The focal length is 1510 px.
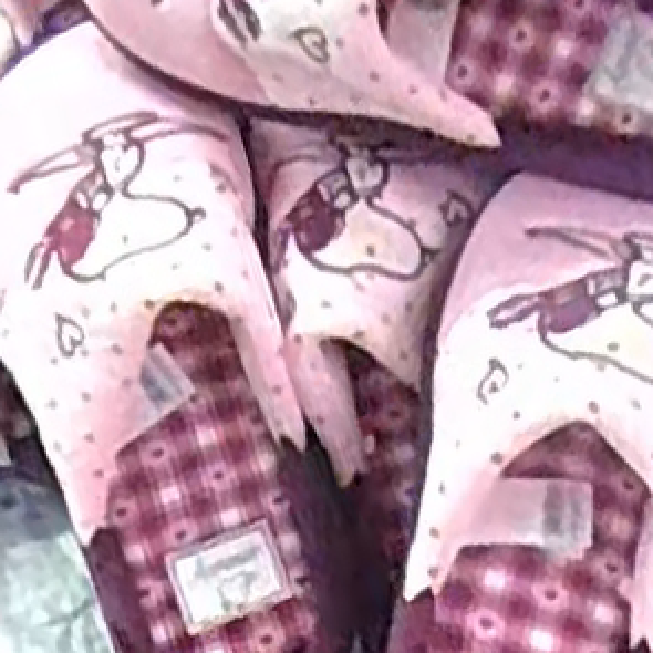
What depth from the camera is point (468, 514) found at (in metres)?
0.440

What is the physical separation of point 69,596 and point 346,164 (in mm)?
175

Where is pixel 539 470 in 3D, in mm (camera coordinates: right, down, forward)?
(64, 43, 457)

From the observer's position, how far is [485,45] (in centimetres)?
48.1

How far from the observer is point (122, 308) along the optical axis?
455 mm

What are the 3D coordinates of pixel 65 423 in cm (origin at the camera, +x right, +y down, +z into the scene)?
(-8.2, 3.0, 47.6)

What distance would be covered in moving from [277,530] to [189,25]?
16.5 cm

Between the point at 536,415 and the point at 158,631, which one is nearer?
the point at 536,415

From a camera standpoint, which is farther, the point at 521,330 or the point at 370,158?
the point at 370,158

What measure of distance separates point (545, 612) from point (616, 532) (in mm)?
32

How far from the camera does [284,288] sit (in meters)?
0.487

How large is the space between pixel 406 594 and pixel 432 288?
10.2 cm

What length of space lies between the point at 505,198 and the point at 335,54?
3.30 inches

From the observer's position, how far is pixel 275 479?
0.494m

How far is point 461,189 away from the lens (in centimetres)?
51.6

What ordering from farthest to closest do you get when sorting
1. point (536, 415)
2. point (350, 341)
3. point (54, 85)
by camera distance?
point (54, 85), point (350, 341), point (536, 415)

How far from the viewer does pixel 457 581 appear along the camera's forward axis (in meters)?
0.449

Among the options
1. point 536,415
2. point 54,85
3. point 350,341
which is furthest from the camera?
point 54,85

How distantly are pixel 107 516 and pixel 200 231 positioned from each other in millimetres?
101

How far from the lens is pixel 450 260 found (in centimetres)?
49.9

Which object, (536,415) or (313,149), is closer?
(536,415)

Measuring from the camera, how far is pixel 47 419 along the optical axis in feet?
1.572

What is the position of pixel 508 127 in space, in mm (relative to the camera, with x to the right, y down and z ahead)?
(58, -64, 482)
